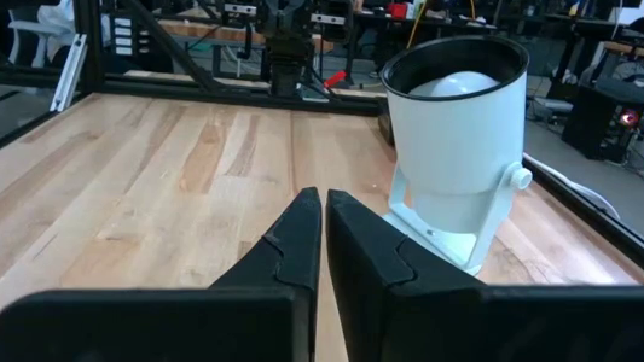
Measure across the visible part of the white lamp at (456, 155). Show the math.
Physical size ≈ 9.5 cm
Opposite edges: (398, 156), (521, 154)
Apparent size = √((521 − 398)² + (156 − 154)²) = 123 px
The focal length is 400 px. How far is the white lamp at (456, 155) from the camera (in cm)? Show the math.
Distance from the camera = focal length × physical size ÷ apparent size = 400 × 9.5 ÷ 123 = 30.9 cm
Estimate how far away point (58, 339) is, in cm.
3.7
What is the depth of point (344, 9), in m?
0.584
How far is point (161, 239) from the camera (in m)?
0.367
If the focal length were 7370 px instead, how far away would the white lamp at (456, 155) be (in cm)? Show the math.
Distance from the camera = focal length × physical size ÷ apparent size = 7370 × 9.5 ÷ 123 = 569.2 cm
